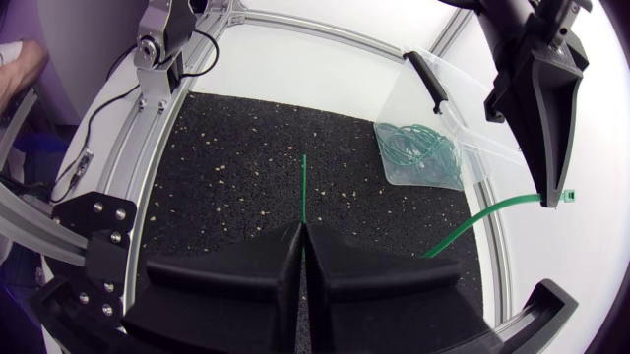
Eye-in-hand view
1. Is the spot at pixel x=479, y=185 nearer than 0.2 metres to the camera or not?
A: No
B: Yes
A
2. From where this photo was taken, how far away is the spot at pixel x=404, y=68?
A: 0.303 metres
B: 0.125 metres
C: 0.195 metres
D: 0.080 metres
A
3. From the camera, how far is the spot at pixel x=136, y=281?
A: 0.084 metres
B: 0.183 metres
B
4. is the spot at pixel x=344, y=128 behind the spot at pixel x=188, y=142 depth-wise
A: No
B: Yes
B
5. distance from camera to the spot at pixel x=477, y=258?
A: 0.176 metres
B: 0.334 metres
B
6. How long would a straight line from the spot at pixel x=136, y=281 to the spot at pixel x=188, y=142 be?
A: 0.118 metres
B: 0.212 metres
B
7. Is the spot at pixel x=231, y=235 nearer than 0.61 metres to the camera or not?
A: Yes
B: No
A
